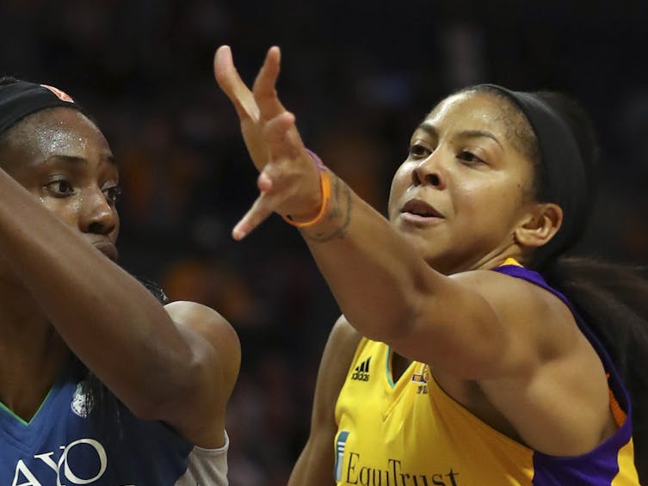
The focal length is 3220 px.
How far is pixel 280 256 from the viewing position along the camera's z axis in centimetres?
2319

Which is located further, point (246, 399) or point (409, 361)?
point (246, 399)

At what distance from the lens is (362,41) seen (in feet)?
114

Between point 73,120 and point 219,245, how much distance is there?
53.0 ft

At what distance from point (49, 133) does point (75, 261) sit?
0.85 meters

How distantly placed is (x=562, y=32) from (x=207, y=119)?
1170 centimetres

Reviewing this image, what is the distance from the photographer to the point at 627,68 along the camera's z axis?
36636 millimetres

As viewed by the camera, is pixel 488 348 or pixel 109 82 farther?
pixel 109 82

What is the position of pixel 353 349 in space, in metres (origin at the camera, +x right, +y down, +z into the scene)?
(0.07, 0.26, 7.87)

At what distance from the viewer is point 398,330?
5.64 m

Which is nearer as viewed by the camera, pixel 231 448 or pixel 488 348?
pixel 488 348

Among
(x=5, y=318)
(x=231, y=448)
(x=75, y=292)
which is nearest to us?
(x=75, y=292)

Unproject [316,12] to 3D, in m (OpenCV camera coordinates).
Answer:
(-0.08, -2.40, 33.55)

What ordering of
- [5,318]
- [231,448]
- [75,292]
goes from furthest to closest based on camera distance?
[231,448], [5,318], [75,292]

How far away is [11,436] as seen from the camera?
6.35 meters

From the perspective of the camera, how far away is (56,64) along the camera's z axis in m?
24.7

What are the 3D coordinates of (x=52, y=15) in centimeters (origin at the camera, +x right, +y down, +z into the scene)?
(-219, -184, 2598)

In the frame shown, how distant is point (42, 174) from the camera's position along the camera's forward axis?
6245mm

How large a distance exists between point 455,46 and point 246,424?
1195cm

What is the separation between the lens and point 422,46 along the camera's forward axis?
34.9 m

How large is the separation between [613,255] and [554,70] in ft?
15.5

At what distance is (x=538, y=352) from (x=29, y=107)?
3.68 ft

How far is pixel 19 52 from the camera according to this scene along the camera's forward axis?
24.3 m
